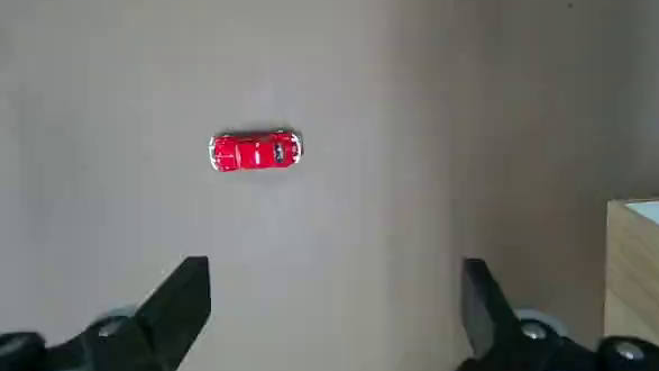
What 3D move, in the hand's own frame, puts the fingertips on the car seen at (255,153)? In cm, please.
13.0 cm to the left / 3.5 cm down / 38.5 cm forward
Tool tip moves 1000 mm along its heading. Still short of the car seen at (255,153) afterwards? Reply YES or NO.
NO
